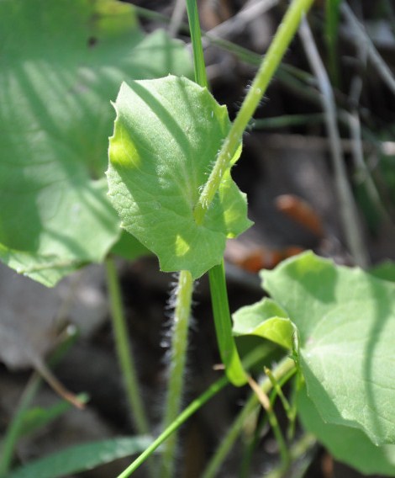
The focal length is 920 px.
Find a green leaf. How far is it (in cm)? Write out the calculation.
Position in the image: (172, 172)
Endpoints: (152, 81), (196, 278)
Size in the image = sqrt((196 - 152)^2 + (278 - 81)^2) = 202 px
Actual size ≈ 4.4 cm
Depth = focal length * actual size / size in the image = 920 * 4.4 / 202 = 20.0 cm
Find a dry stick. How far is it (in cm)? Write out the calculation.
Position in the image: (336, 152)
Endpoints: (304, 19), (363, 267)
Size in the image = sqrt((363 - 304)^2 + (267 - 19)^2) = 255 px
Actual size ≈ 7.9 cm
Depth = focal length * actual size / size in the image = 920 * 7.9 / 255 = 28.5 cm
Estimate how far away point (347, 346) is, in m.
0.22
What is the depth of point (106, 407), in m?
0.30
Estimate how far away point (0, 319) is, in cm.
29.0
